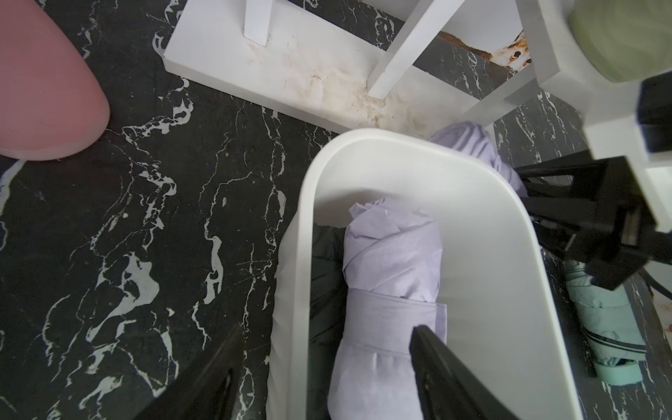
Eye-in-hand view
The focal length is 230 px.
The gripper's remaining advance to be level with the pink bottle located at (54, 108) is 10 centimetres.
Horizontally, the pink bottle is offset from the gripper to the left.
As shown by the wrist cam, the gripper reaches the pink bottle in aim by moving up.
